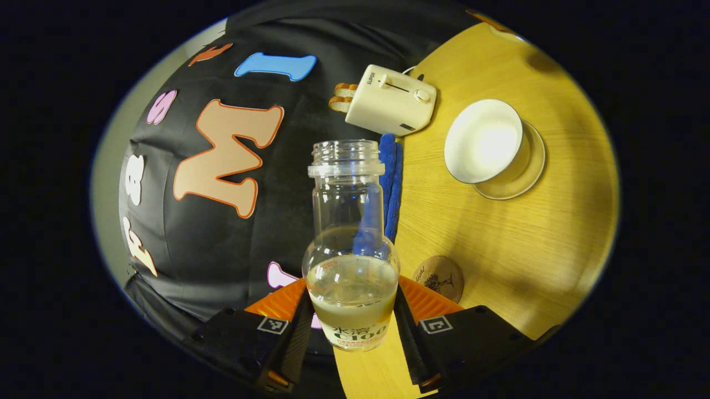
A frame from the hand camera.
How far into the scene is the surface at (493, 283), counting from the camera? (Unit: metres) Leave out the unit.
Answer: 0.115
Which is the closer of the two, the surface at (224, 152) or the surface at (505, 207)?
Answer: surface at (505, 207)
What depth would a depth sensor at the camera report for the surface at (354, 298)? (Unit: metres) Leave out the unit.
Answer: 0.086
